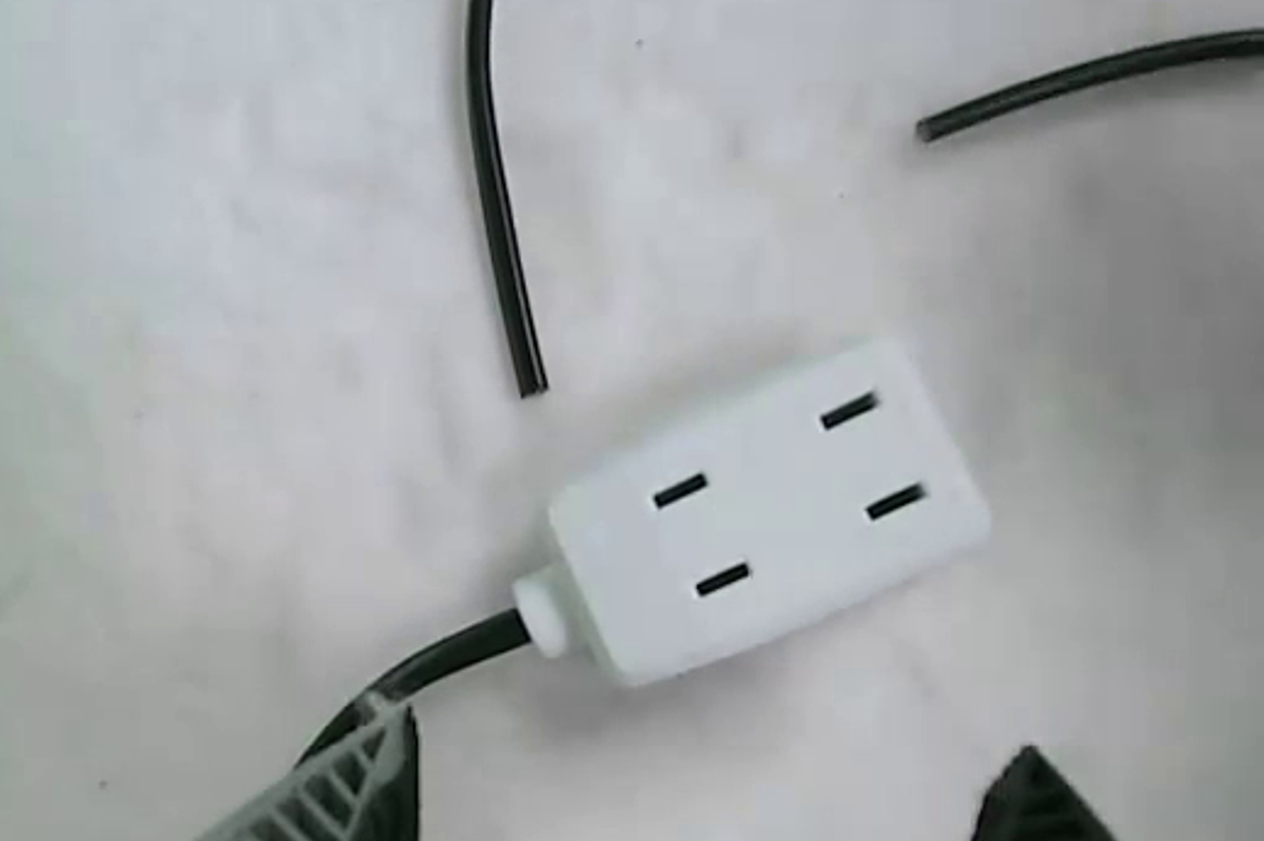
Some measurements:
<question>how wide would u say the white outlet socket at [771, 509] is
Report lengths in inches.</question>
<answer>1.1 in</answer>
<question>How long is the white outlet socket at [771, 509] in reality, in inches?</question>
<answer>2.2 in</answer>
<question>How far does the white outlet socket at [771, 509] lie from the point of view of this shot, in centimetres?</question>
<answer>13.1 cm</answer>
